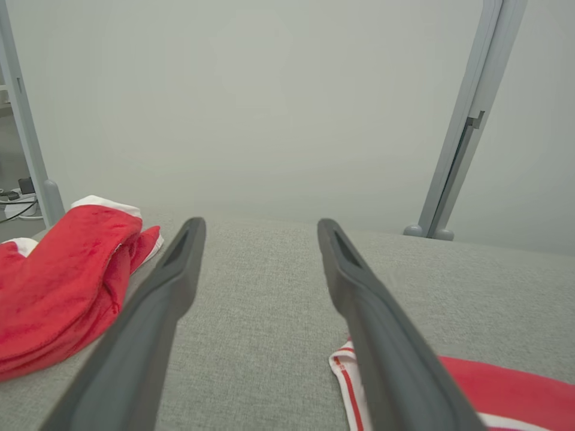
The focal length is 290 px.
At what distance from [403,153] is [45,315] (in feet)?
2.097

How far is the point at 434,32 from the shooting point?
0.527 meters

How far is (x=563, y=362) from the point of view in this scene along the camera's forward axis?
23.1 centimetres

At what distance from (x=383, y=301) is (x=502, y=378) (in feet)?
0.680

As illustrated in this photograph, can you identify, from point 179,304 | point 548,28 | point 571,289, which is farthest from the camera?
point 548,28

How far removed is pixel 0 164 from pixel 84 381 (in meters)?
2.026

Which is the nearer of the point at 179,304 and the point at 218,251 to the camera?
the point at 179,304

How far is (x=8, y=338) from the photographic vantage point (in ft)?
0.612

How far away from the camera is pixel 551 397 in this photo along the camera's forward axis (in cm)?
19.7

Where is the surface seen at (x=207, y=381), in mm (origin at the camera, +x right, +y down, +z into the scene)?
(-54, 113, 200)

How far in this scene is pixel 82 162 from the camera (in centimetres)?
74.2

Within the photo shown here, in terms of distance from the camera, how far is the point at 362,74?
57.2cm

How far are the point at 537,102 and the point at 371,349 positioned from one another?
721 mm

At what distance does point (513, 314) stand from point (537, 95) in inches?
19.77

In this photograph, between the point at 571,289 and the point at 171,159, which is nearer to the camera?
the point at 571,289

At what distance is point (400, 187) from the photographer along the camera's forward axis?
66.9 cm

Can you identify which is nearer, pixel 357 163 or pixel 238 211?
pixel 357 163

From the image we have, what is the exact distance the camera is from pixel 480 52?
536 millimetres

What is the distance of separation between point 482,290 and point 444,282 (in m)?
0.036

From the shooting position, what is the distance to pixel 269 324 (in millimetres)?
245

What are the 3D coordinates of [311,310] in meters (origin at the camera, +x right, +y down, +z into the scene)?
(0.022, 0.084, 0.263)

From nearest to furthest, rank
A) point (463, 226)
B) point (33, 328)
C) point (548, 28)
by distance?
point (33, 328), point (548, 28), point (463, 226)

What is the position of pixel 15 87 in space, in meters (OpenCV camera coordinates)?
(-0.681, -0.323, 0.666)
